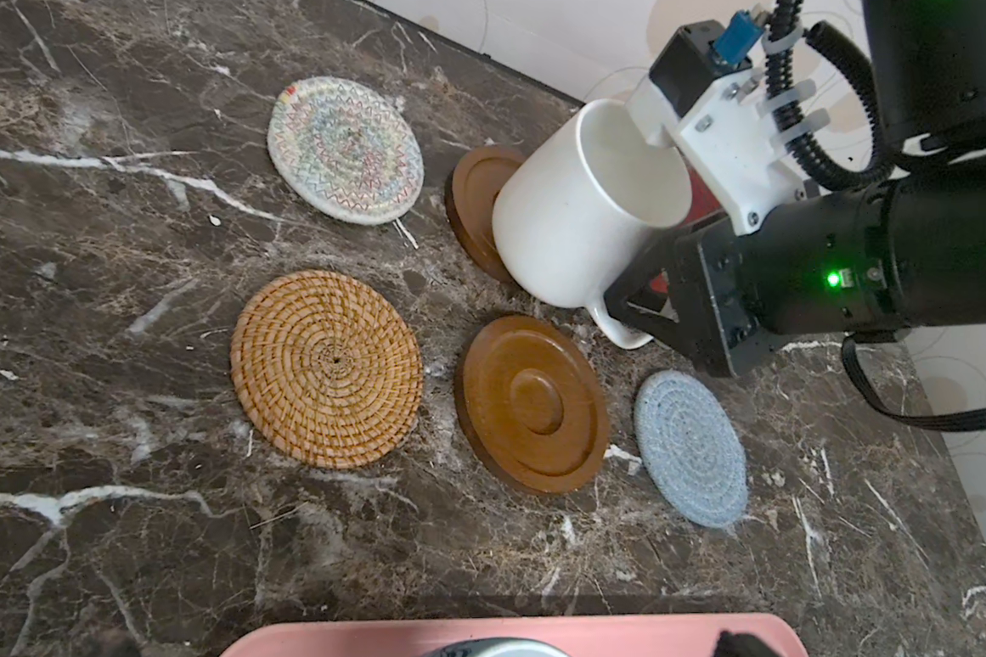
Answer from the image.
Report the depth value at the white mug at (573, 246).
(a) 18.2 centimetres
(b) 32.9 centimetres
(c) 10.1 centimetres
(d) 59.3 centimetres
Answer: (b)
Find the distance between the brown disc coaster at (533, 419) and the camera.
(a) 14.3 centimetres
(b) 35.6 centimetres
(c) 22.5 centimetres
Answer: (b)
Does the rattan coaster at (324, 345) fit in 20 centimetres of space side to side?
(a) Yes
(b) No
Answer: (a)
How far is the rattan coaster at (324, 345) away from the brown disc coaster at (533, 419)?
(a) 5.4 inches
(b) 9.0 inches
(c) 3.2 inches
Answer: (a)
